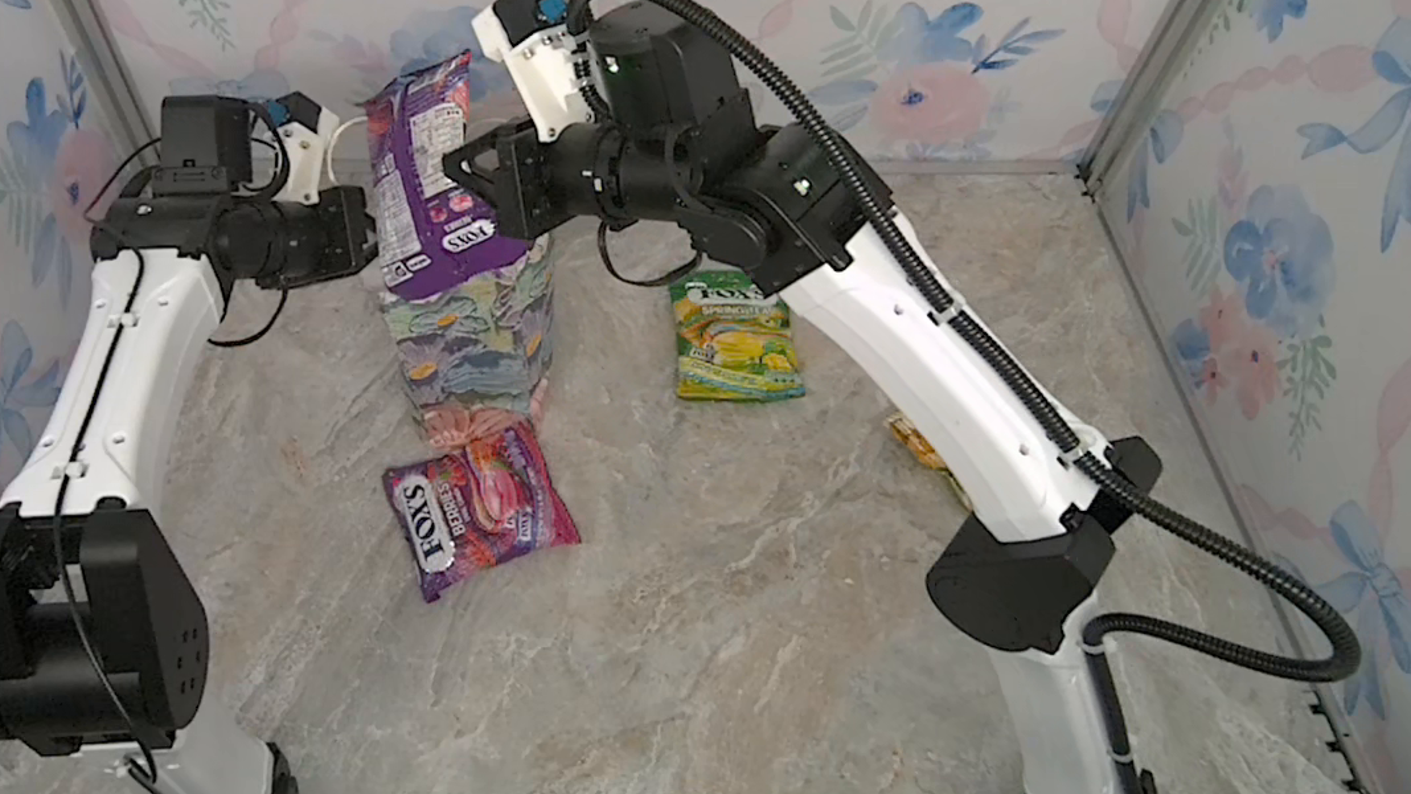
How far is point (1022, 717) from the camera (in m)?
0.623
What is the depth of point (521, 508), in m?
0.912
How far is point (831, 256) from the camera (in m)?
0.489
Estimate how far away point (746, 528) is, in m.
0.935
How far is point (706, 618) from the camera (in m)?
0.882
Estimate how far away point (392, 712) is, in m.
0.833
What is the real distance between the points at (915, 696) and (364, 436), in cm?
56.1
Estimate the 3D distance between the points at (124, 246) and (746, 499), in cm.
62.1
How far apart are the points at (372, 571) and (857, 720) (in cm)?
44.2
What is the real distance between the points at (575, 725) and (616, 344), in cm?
39.2
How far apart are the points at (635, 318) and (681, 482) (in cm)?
20.1
